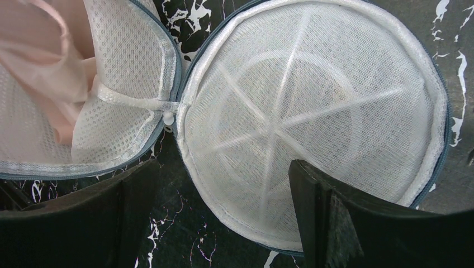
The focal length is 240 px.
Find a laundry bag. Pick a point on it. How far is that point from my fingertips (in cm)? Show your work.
Where the fingertips would meet: at (223, 164), depth ≈ 14.9 cm
Laundry bag: at (310, 84), depth ≈ 14.3 cm
Forward = object depth - fingertip depth = 14.3 - 14.9 = -0.6 cm
Right of the fingertips ≈ 5.1 cm
Down from the fingertips ≈ -4.8 cm
Total distance = sqrt(forward^2 + right^2 + down^2) = sqrt((-0.6)^2 + 5.1^2 + (-4.8)^2) = 7.0 cm
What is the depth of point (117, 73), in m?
0.145
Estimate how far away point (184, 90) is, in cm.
17.7
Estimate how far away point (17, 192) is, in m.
0.368
